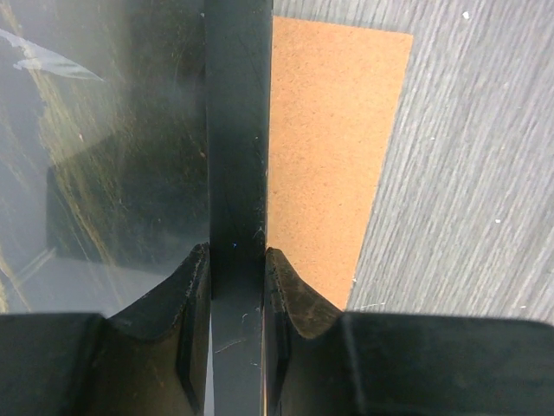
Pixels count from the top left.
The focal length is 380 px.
Input: Determine whether the point at 497,194 is located at a distance greater than 40 cm from the camera. Answer in JSON.
Output: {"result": false}
Input: Is the point at 405,302 more remote from the camera than the point at 89,221? Answer in JSON.
Output: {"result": true}
Input: What's the z-distance of the point at 466,84 from the camera? Measure in cm. Answer in JSON.
Output: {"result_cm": 16.4}
Input: How far back is the point at 501,210 relative to the point at 389,27, as seen by the camera? Measure in cm. Answer in JSON.
Output: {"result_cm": 3.1}
Input: Using depth, how far is the point at 333,362 from the point at 89,221? Measure in cm. Answer in JSON.
Output: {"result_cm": 14.8}
Input: What depth does the camera see the point at 333,362 at? Measure in cm. Answer in JSON.
Output: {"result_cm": 4.6}
